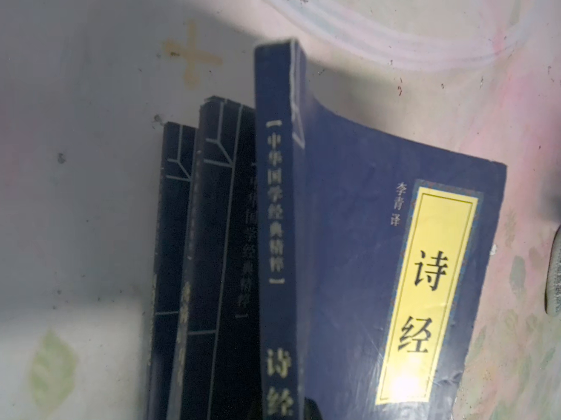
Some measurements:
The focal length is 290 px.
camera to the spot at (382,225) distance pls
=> 0.121 m
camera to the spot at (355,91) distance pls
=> 0.167 m
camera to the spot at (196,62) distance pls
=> 0.127 m
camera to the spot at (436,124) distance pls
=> 0.203 m
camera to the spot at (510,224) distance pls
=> 0.268 m
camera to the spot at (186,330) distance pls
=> 0.088 m
